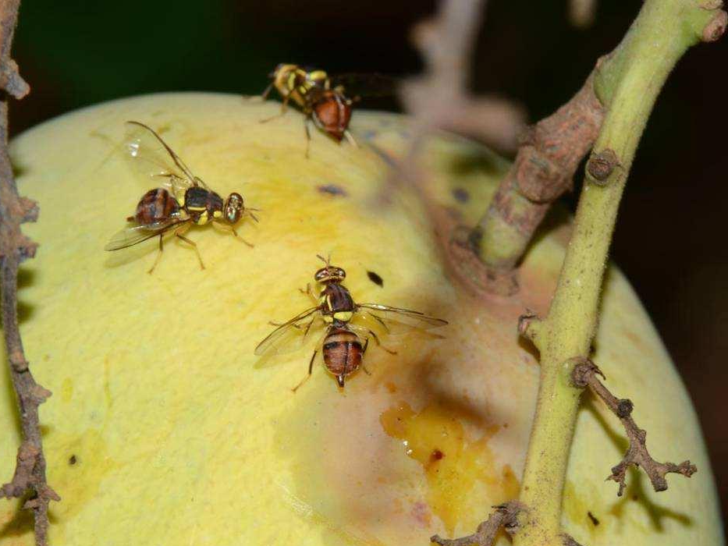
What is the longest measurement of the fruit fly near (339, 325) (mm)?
Roughly 13 millimetres
